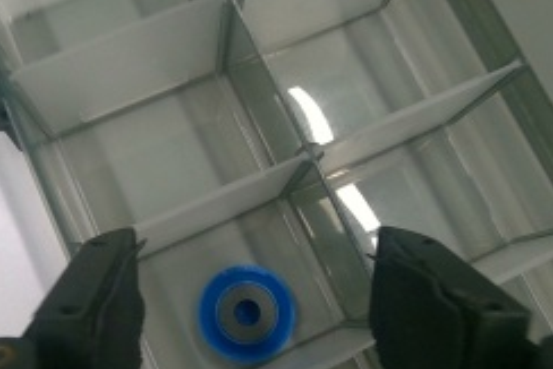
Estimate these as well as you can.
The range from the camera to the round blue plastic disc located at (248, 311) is 155mm.
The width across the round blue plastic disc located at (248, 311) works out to 29mm.
